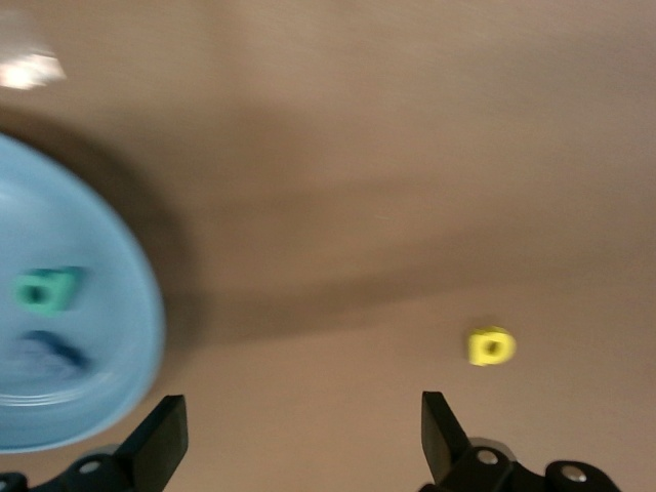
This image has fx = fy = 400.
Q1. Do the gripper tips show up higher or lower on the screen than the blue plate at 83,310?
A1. Lower

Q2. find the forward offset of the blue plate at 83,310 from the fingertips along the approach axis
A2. 0.07 metres

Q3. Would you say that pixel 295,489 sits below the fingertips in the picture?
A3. Yes

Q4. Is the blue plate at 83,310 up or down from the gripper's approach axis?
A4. Up

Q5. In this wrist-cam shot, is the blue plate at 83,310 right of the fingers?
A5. No

